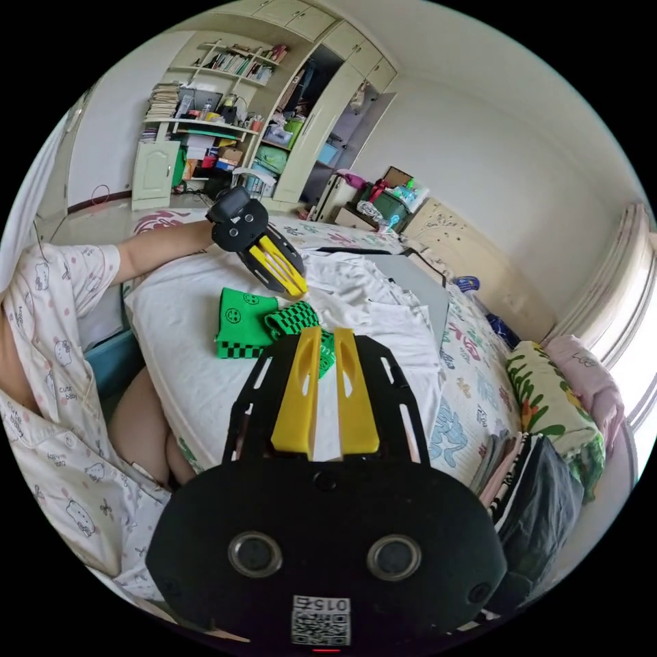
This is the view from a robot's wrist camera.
Given 0.4 m, is the spot at (223,408) nearer the camera than that?
Options: No | Yes
-> Yes
The spot at (473,270) is how far from the spot at (223,408)?
Options: 15.14 m | 7.04 m | 3.28 m | 1.52 m
-> 3.28 m
Do you think the spot at (220,361) or the spot at (374,209) is closer to the camera?
Options: the spot at (220,361) | the spot at (374,209)
-> the spot at (220,361)
does the camera sit more than 5 m from the spot at (473,270)
Options: Yes | No
-> No
Tell me the distance from the viewpoint to the spot at (318,295).
Options: 0.17 m | 0.50 m | 0.29 m
-> 0.50 m
For this image, determine the depth of the spot at (285,165).
Options: 1.22 m | 2.43 m
-> 2.43 m
Measure the straight-line distance from the spot at (220,361) to the spot at (374,209).
Options: 2.93 m | 1.37 m | 0.64 m
-> 2.93 m
Taking depth into account, what's the distance between the spot at (318,295) and the spot at (189,192)?
Options: 3.48 m | 10.03 m | 5.91 m
-> 3.48 m
